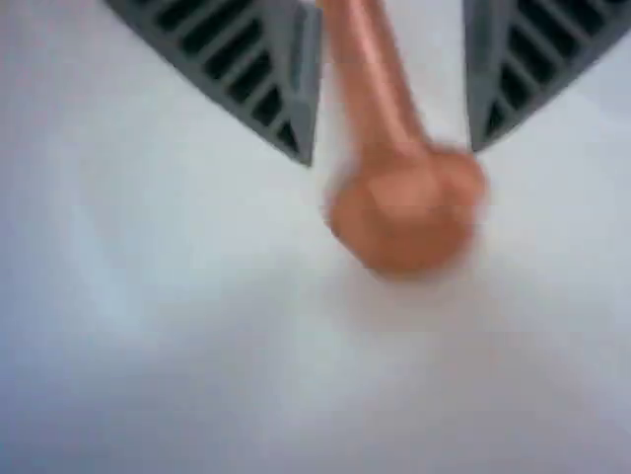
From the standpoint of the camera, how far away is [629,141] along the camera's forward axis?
4.73 inches

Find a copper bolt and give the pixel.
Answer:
(404,211)
